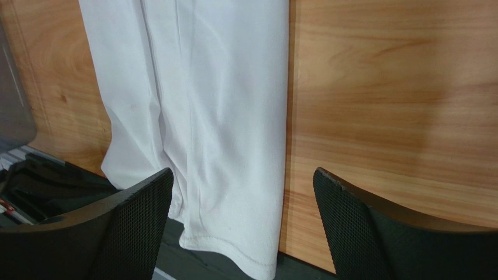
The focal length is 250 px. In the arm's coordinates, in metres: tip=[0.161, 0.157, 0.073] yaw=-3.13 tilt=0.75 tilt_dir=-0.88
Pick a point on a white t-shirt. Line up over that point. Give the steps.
White t-shirt: at (222, 87)
Going straight down, the gripper lands at: (286, 138)
Gap right in the picture ~ -0.060 m
Gap up in the picture ~ 0.038 m
Picture right, in the arm's axes = (cos(yaw), sin(yaw)) = (cos(-3.13), sin(-3.13)) = (-1.000, -0.012)
Picture up, in the arm's axes = (-sin(yaw), cos(yaw)) = (0.012, -1.000)
Move = gap right * picture right + gap up * picture up = -0.060 * (-1.000, -0.012) + 0.038 * (0.012, -1.000) = (0.060, -0.037) m
New position = tip + move = (0.161, 0.157) + (0.060, -0.037) = (0.221, 0.120) m
Length of the move = sqrt(0.060**2 + (-0.037)**2) = 0.070 m
Lined up already (within 0.02 m)? 0.070 >= 0.02, so no
